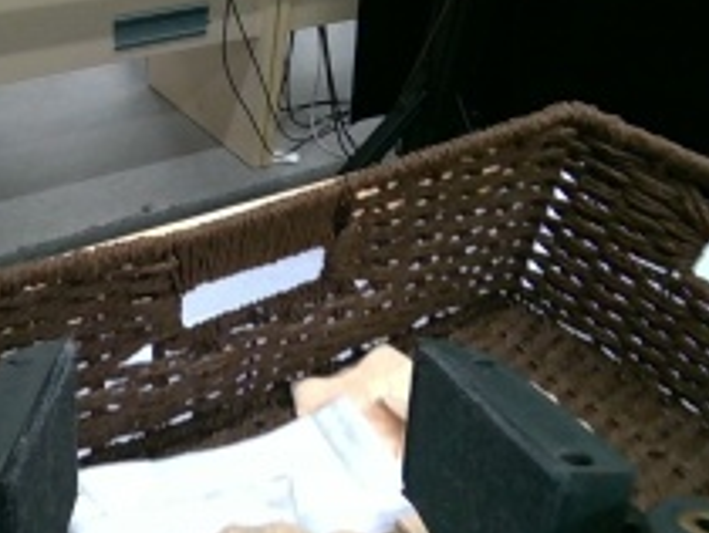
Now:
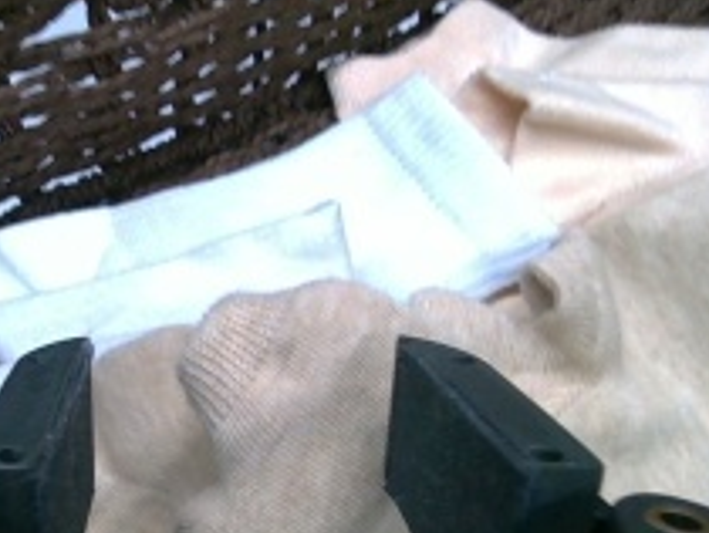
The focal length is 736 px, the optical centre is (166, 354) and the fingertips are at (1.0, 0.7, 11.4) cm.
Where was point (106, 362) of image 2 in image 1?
out of view
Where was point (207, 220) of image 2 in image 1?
[212, 476]
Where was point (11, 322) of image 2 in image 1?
[92, 530]
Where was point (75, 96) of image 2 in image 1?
[141, 395]
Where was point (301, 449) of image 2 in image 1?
out of view
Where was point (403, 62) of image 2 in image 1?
[337, 383]
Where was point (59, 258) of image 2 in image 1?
[119, 492]
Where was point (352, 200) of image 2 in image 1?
[302, 471]
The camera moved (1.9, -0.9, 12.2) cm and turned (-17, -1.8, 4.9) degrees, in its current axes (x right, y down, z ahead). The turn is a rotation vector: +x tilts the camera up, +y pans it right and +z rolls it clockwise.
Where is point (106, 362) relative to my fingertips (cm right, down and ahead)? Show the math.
Match in image 1: out of view, so can't triangulate
Depth by eye: about 15.0 cm
Right of the camera = (x - centre x) * depth / focal length = (106 - 166) * 15.0 / 736 = -1.2 cm
Down from the camera = (y - centre y) * depth / focal length = (362 - 354) * 15.0 / 736 = 0.2 cm
Offset = (right, down, depth) - fingertips = (-1.2, 0.2, 15.0) - (1.0, 0.7, 11.4) = (-2.2, -0.5, 3.6) cm
Is that point where the fingertips would close? no
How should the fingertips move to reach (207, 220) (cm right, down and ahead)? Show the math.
Match in image 1: (212, 476)
Lens distortion: small
Corrected for the turn = (212, 476) rotated by (17, 1.8, -4.9) degrees = (236, 251)
Parallax in y = 251 - 220 = 31 px
Pixels from centre = 251 - 354 = -103 px
Depth = (focal length * move down - pixels from centre * move ahead) / parallax = (736 * (-0.9) - (-103) * 12.2) / 31 = (-662.4 - (-1256.6)) / 31 = 594.2 / 31 = 19.2 cm
Right of the camera = (x - centre x) * depth / focal length = (207 - 166) * 19.2 / 736 = 1.1 cm
Down from the camera = (y - centre y) * depth / focal length = (220 - 354) * 19.2 / 736 = -3.5 cm
Offset = (right, down, depth) - fingertips = (1.1, -3.5, 19.2) - (1.0, 0.7, 11.4) = (0.1, -4.2, 7.8) cm
Is that point where the fingertips would close? no
